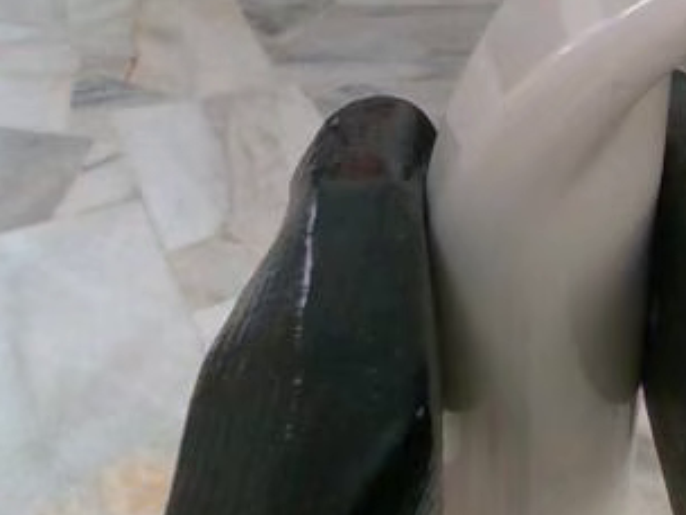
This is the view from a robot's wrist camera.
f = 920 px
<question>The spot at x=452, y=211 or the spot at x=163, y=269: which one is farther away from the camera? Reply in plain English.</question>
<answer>Ranking the spot at x=452, y=211 and the spot at x=163, y=269 by depth, the farther comes out as the spot at x=163, y=269.</answer>
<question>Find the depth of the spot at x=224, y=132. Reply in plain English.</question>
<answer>The spot at x=224, y=132 is at a depth of 136.8 cm.</answer>
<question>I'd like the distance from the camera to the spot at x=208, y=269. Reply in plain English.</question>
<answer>Relative to the camera, the spot at x=208, y=269 sits at a depth of 114.3 cm.</answer>
